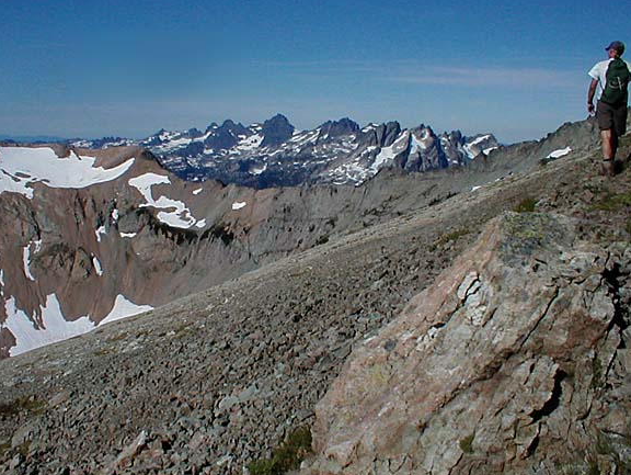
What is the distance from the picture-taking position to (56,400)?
68.8ft

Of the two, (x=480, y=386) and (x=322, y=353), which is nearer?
(x=480, y=386)

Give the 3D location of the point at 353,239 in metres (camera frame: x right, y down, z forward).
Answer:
(3.06, 0.19, 46.20)

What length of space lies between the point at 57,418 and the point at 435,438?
1400 cm

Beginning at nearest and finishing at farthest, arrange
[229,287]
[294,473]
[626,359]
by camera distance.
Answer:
1. [626,359]
2. [294,473]
3. [229,287]

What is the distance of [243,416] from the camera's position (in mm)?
13186

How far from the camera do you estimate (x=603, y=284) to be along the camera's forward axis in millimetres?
8771

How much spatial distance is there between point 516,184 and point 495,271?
3243 cm

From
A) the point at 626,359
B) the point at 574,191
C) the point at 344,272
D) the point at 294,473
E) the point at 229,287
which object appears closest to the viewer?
the point at 626,359

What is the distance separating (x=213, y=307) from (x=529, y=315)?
24.9 m

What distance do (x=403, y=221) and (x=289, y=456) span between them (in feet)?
132

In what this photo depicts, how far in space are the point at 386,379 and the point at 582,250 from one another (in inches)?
154

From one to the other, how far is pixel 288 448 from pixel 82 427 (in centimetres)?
859

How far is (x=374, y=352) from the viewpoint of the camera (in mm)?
10510

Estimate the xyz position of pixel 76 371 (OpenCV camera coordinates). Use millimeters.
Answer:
(-10983, 6137, 25731)

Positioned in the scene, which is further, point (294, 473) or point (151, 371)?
point (151, 371)

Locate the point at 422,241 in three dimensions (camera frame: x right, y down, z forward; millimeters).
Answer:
(4479, 188, 23984)

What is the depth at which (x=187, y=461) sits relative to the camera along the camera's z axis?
12309 mm

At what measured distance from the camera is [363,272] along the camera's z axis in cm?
2184

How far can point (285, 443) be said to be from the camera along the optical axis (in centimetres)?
1147

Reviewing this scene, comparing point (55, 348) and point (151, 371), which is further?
point (55, 348)

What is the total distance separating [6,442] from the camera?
18.6 meters

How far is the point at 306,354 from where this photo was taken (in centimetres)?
1537
